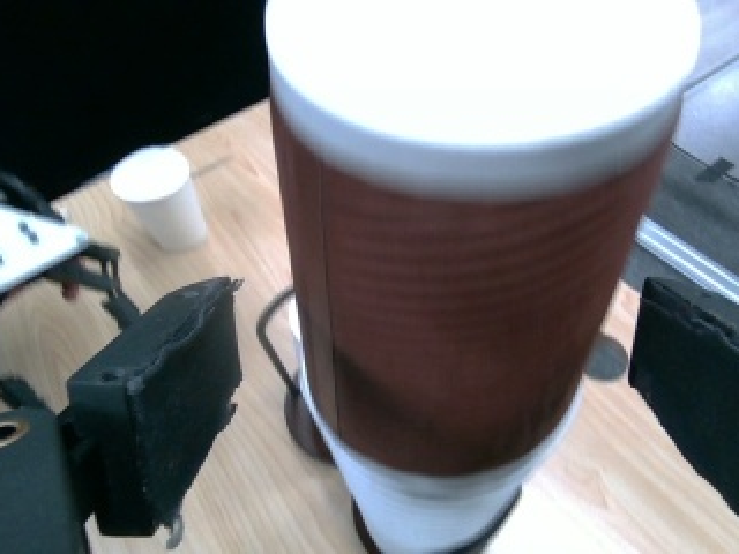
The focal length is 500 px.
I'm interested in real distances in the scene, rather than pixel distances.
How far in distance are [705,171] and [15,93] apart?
1.804 m

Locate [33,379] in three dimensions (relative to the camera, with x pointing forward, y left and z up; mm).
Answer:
(478, 311, -95)

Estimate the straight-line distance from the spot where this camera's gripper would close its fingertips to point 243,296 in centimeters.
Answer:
42.9

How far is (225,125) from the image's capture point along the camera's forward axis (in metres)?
0.690

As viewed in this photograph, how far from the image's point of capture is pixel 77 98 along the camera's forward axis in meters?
1.207

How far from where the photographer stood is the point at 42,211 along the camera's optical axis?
32.3 centimetres

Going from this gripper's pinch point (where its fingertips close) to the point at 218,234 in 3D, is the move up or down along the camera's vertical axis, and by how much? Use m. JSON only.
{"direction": "up", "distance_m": 0.054}

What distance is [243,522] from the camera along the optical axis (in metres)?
0.389

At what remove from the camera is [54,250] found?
300 mm

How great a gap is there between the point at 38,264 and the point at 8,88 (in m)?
1.082

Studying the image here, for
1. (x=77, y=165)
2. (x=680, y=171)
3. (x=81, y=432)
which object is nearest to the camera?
(x=81, y=432)

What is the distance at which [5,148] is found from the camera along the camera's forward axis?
119.5cm

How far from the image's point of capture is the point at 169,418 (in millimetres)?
72

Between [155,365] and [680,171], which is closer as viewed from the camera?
[155,365]

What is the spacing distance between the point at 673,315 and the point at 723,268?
4.748 feet

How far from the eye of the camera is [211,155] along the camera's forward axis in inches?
25.68

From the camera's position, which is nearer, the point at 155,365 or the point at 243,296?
the point at 155,365

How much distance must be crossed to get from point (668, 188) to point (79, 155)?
1.616 meters

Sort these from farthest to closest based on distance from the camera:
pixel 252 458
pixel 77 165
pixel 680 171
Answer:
pixel 680 171, pixel 77 165, pixel 252 458

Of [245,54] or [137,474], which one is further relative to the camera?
[245,54]

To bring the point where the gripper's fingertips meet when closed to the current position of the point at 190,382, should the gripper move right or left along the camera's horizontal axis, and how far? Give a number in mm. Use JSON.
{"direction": "left", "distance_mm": 41}

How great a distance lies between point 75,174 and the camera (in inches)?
52.64

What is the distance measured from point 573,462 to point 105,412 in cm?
40.5

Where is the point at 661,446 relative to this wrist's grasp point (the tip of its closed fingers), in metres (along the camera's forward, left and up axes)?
(0.282, -0.223, -0.132)

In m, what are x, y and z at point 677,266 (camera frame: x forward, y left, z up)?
(1.252, -0.796, 0.027)

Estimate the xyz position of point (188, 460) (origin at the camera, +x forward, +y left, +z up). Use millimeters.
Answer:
(77, 27, -28)
